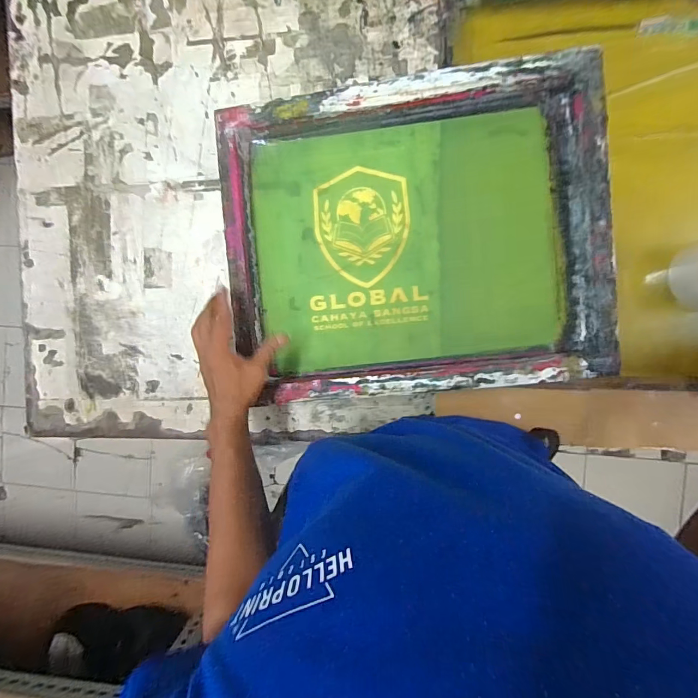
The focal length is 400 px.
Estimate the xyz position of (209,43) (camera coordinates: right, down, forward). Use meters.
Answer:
(-0.199, -0.435, 0.567)

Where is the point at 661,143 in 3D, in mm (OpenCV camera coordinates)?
(433, -285, 552)

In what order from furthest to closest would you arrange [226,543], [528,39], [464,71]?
1. [528,39]
2. [464,71]
3. [226,543]

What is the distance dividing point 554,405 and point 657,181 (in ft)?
1.128

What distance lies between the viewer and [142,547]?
142.9 centimetres

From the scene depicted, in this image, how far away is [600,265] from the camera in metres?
0.494

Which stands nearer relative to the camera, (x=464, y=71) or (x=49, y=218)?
(x=464, y=71)

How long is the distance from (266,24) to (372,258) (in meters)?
0.358

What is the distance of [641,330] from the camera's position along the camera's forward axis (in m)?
0.550

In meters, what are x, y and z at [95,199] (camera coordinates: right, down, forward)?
(-0.380, -0.224, 0.596)

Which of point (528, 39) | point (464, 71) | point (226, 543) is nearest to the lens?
point (226, 543)

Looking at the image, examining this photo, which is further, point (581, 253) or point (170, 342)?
point (170, 342)

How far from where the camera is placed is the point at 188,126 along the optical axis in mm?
577

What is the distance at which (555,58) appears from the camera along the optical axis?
488 millimetres

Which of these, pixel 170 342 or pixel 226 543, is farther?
pixel 170 342

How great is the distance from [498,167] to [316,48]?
30.2cm

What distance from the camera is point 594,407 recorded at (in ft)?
1.796

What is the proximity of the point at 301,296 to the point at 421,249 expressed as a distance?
18.2cm

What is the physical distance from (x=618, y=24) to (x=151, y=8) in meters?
0.661

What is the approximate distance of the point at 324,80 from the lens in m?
0.554

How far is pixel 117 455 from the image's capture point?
1.412m

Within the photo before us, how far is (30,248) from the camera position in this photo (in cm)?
60.1

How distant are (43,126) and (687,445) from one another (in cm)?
100.5
